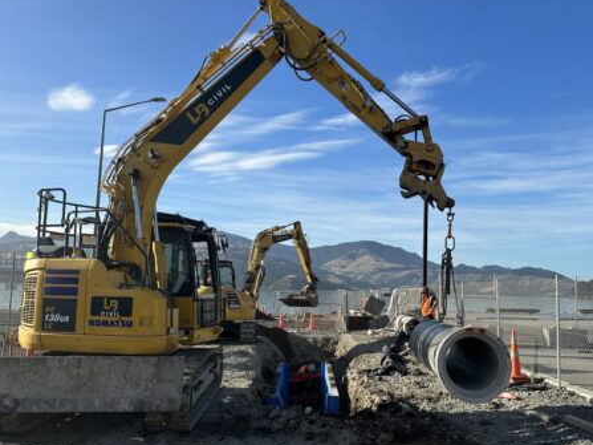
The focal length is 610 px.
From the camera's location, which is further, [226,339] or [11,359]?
[226,339]

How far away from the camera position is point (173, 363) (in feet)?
25.2

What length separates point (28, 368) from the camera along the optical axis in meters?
7.75

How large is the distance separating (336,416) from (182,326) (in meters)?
2.78

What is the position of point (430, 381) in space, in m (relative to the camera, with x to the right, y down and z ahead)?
(2.69, 3.19, 12.00)

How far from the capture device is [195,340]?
9342 millimetres

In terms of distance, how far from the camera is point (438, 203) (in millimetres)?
9186

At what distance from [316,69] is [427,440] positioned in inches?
235

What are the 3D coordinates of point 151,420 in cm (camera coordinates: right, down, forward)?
(-185, 253, 787)

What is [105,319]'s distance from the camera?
7884 millimetres

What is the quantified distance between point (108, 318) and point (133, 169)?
7.28ft

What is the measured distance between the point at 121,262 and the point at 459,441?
516 cm

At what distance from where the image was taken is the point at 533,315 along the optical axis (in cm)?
3205

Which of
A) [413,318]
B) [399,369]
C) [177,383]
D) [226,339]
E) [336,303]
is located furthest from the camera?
[336,303]

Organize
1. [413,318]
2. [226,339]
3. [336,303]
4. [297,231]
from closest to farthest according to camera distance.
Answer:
[413,318] < [226,339] < [297,231] < [336,303]

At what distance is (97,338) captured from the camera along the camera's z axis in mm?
7875

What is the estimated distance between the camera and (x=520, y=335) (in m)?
25.4

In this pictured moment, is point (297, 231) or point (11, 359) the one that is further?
point (297, 231)

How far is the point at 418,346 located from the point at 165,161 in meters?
4.47

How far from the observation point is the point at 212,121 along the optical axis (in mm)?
9407

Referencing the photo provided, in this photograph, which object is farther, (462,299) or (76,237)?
(462,299)

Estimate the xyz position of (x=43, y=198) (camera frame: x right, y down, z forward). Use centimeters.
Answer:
(-340, -32, 838)

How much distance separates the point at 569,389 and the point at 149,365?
7523 millimetres
